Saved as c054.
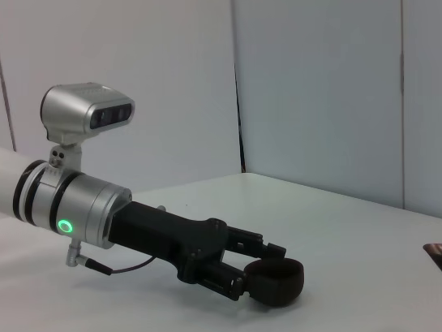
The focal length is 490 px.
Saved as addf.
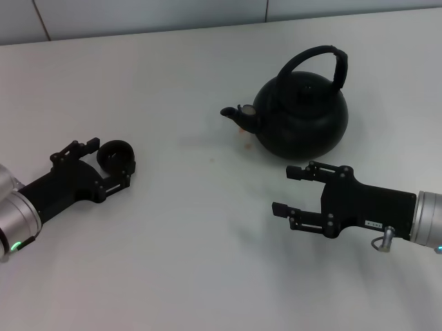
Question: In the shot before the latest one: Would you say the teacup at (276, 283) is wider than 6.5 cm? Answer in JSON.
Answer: {"result": false}

